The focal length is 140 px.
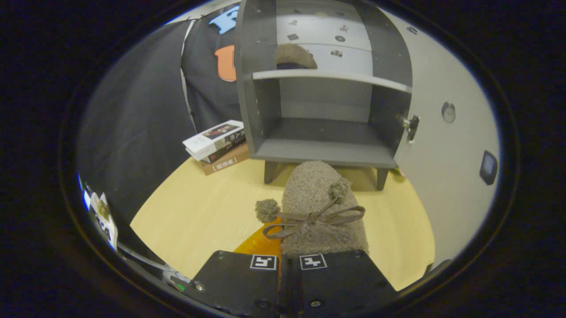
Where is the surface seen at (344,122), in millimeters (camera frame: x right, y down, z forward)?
(205, -176, 474)

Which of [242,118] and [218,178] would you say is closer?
[242,118]

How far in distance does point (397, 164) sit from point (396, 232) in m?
0.188

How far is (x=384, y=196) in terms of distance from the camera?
0.342 metres

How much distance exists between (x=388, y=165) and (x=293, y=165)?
0.306 m

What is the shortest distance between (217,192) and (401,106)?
0.553 m

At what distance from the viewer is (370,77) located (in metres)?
0.184

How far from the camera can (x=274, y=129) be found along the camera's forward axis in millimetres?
434

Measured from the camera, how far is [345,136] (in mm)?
379

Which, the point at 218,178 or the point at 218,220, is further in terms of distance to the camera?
the point at 218,178

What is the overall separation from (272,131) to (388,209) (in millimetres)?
417

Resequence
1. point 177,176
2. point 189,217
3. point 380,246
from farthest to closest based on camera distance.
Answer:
point 177,176
point 189,217
point 380,246

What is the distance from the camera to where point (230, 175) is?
466 millimetres

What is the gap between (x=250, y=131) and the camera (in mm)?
295

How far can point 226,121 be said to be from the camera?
0.772m

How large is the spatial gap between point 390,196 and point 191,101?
45.91 inches

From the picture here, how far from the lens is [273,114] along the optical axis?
1.390ft

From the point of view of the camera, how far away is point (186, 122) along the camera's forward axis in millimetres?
748

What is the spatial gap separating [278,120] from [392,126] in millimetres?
366

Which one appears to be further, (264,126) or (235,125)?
(235,125)

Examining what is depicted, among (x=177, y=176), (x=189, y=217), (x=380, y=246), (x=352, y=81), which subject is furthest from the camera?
(x=177, y=176)

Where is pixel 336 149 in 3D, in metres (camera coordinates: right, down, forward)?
(0.116, -0.042, 0.329)

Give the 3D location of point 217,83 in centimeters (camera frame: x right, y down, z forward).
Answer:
(-39.7, -52.6, 62.7)
